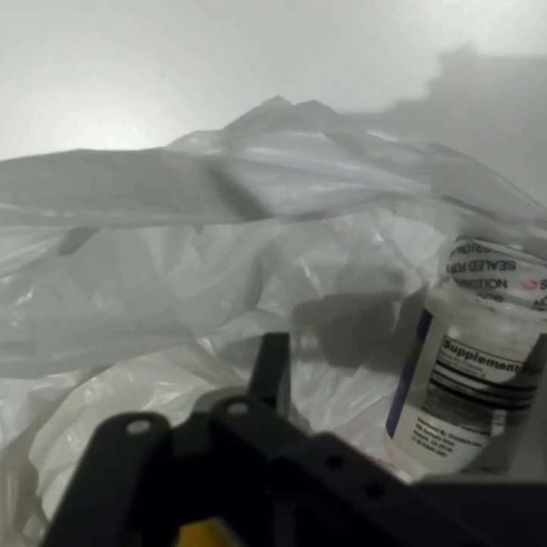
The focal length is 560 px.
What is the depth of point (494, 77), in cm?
20.6
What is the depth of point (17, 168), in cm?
15.7
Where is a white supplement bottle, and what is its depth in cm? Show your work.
Pixel: (469, 364)
Endpoints: (413, 346), (538, 386)
Span in pixels = √((538 - 413)² + (386 - 346)²) = 131 px
True span ≈ 4.2 cm
Depth = focal length × true span / span in pixels = 560 × 4.2 / 131 = 18.0 cm
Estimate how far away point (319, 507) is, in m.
0.09
